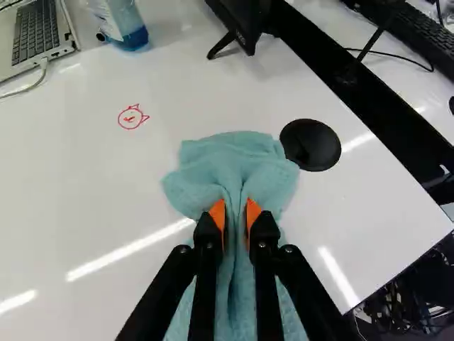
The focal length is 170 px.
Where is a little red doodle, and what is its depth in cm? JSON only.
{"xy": [130, 118], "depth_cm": 27.2}
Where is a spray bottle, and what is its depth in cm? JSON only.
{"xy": [126, 25], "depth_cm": 29.4}
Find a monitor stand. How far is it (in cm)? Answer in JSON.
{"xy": [245, 26], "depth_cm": 23.7}
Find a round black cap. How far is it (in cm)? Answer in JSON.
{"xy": [310, 145], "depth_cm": 24.7}
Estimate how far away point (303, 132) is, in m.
0.256
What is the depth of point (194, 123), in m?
0.267
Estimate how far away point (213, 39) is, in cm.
34.3
